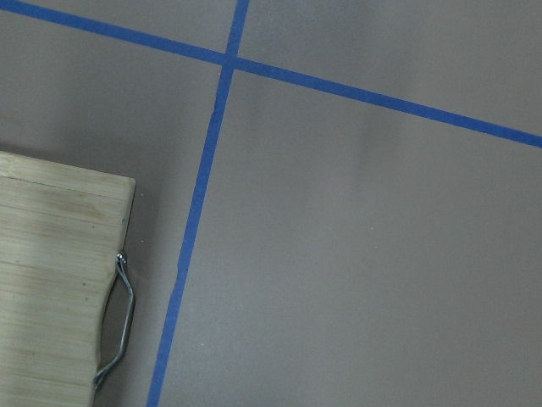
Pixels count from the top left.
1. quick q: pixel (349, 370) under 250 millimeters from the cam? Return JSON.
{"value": false}
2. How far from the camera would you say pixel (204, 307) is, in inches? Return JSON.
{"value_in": 13.5}
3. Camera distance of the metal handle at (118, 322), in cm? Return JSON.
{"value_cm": 33.5}
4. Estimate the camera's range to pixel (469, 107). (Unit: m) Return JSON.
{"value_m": 0.356}
